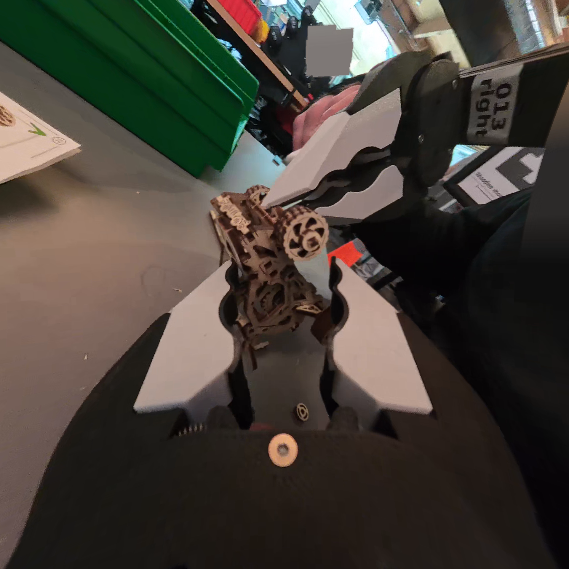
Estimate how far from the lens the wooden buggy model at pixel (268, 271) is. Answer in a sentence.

The wooden buggy model at pixel (268, 271) sits about 12.4cm away.

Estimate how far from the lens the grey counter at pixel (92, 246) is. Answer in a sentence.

The grey counter at pixel (92, 246) sits about 15.9cm away.

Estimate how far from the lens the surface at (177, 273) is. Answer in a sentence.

The surface at (177, 273) sits about 19.3cm away.

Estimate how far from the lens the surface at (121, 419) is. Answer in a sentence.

The surface at (121, 419) sits about 5.8cm away.

